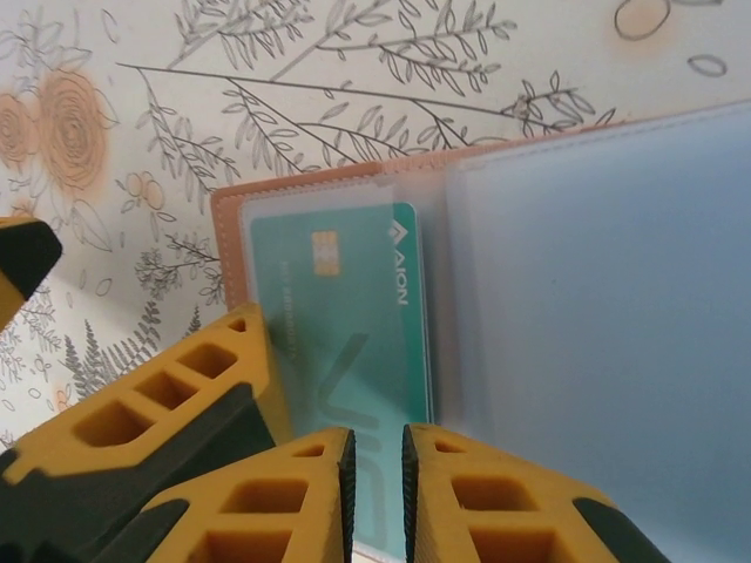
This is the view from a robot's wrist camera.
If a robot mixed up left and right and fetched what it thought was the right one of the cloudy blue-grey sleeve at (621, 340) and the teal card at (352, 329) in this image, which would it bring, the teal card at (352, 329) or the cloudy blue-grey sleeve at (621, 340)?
the teal card

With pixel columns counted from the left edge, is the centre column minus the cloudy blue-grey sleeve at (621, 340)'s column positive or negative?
negative

